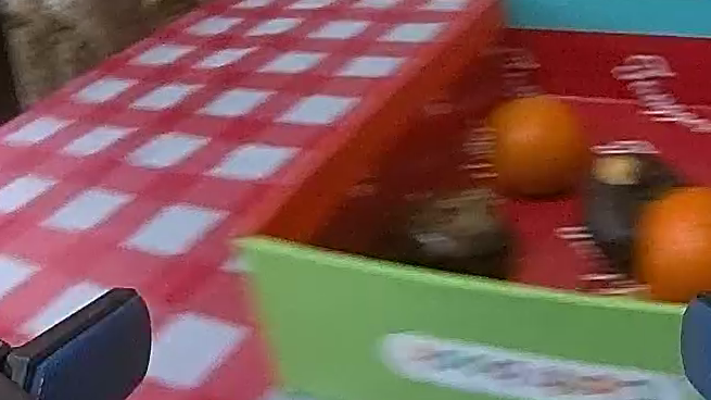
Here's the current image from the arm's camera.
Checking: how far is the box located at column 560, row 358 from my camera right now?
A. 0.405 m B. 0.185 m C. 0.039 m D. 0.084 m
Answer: B
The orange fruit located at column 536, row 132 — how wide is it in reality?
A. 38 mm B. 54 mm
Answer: A
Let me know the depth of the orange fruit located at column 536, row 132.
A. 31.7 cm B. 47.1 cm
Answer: A
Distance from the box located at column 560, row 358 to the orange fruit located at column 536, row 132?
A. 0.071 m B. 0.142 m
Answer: B
